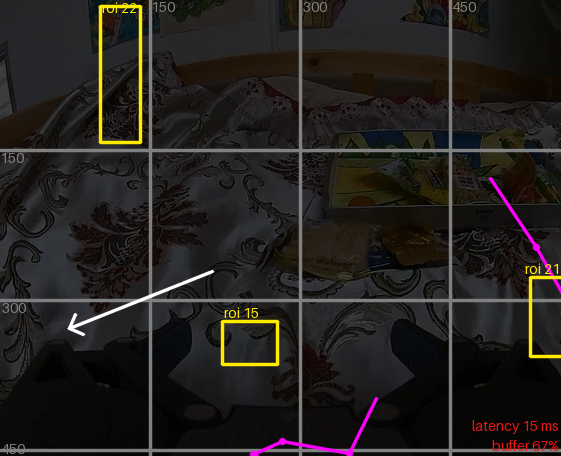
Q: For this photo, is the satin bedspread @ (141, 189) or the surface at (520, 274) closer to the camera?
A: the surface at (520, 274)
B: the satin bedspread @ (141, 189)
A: A
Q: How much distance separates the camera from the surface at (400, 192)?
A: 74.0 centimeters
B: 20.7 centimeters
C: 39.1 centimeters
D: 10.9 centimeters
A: C
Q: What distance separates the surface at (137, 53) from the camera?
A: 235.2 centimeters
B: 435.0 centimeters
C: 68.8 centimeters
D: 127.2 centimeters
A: C
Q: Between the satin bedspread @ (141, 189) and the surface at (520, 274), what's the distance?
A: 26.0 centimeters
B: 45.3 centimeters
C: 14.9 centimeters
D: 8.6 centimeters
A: B
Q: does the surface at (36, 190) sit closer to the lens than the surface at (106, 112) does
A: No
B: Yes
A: B
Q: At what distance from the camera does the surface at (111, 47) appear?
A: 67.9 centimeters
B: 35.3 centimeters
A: A
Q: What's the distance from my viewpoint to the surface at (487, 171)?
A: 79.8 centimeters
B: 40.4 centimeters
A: B
